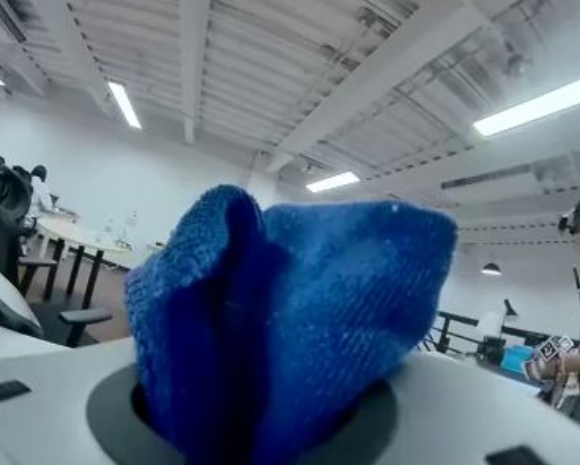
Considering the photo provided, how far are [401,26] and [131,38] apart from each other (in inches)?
102.61

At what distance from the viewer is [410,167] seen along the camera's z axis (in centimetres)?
321.6

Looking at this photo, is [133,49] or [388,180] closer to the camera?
[133,49]

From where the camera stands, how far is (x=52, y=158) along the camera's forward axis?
8.239 feet

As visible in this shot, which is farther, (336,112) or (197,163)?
(197,163)

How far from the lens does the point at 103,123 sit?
2.825m

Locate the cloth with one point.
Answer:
(276, 325)

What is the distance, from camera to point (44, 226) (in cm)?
132.2

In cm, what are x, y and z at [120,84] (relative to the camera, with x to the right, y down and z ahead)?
(-172.5, -150.5, 177.1)

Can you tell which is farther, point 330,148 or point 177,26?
point 330,148

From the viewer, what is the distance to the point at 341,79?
6.537ft

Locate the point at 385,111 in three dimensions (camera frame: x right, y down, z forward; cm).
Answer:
(104.6, -124.4, 227.6)

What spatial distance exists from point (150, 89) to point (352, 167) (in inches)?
130.51

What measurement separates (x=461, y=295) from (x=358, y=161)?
3.113 metres

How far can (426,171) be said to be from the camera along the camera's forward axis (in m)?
2.980

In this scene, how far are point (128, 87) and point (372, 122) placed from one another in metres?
3.447

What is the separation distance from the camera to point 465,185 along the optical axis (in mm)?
2750

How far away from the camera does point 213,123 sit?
10.914 ft
